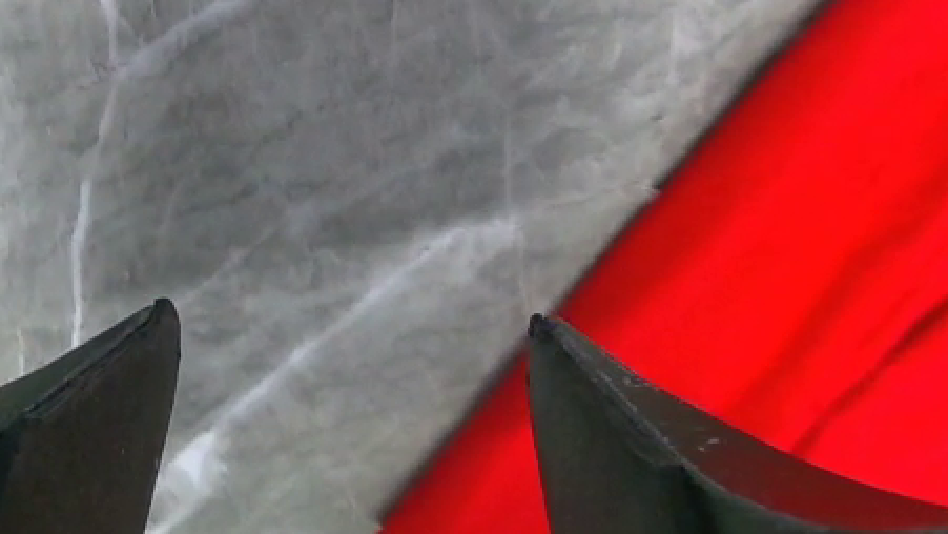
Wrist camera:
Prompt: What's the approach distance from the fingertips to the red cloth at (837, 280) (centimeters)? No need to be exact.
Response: 5

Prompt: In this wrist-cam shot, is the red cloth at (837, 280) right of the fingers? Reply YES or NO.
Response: YES

